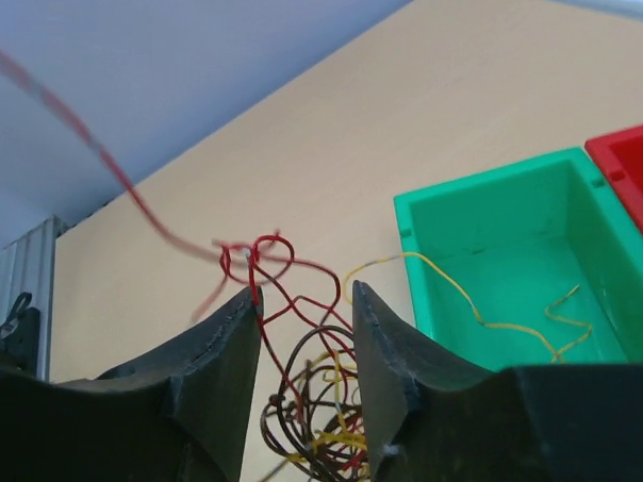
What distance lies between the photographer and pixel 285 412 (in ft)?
1.01

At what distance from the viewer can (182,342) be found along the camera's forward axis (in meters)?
0.09

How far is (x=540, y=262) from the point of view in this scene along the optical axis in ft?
0.99

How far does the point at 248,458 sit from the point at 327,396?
0.234 feet

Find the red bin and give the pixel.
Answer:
[633,178]

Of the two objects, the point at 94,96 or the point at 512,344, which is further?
the point at 94,96

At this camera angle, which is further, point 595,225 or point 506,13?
point 506,13

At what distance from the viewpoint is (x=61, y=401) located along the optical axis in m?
0.04

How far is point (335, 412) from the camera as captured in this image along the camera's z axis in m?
0.30

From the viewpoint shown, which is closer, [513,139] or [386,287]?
[386,287]

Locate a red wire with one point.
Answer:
(143,205)

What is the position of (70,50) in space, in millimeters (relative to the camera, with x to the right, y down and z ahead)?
(-316, -241, 524)

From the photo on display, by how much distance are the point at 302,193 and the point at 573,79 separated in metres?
0.29

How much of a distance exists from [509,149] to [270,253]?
9.62 inches

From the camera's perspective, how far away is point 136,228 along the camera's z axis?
1.787ft

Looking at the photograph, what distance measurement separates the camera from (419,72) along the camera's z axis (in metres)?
0.51

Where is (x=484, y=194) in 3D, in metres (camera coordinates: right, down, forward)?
(0.107, -0.031, 0.275)

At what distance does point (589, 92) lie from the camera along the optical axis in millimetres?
386

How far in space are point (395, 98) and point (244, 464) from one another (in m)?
0.41
